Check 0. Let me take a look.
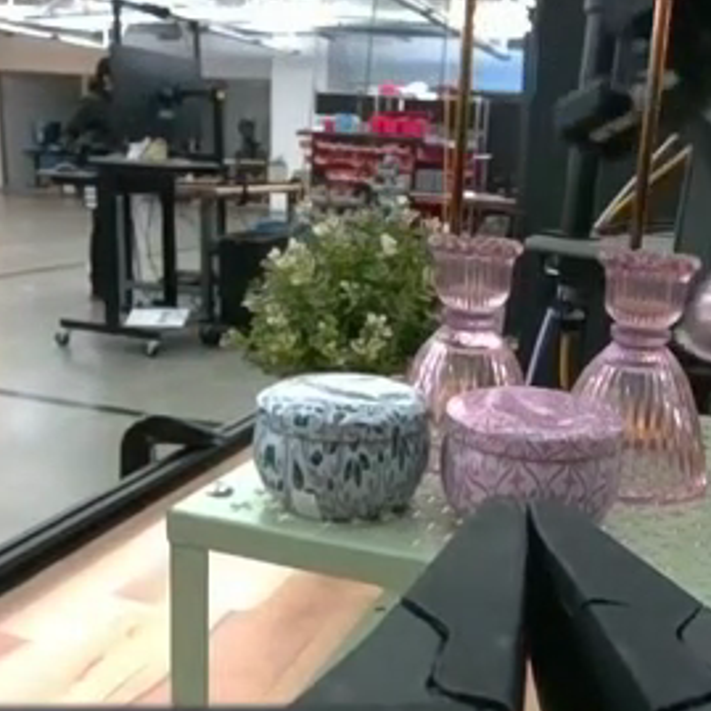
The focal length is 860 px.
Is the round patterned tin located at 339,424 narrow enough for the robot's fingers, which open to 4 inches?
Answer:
yes
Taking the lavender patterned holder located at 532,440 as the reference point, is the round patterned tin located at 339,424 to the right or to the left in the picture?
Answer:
left
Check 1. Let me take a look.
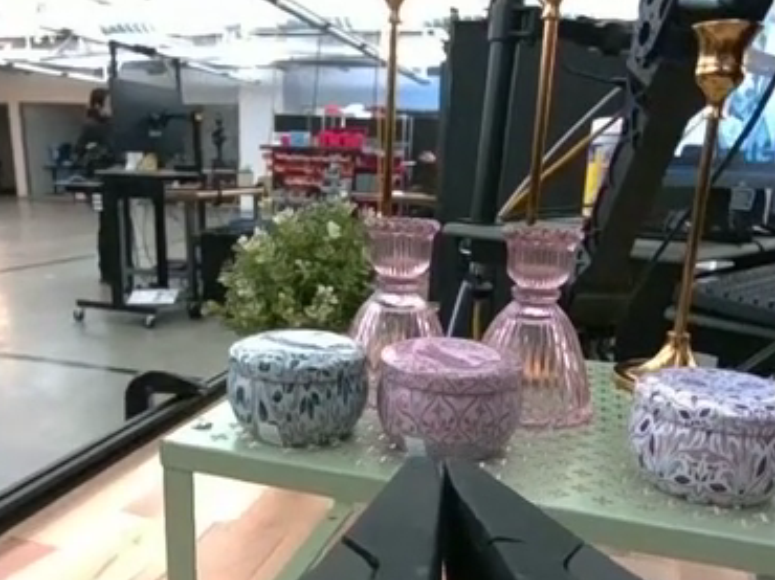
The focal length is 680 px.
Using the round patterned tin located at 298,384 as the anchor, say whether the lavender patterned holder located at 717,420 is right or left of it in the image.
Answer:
right
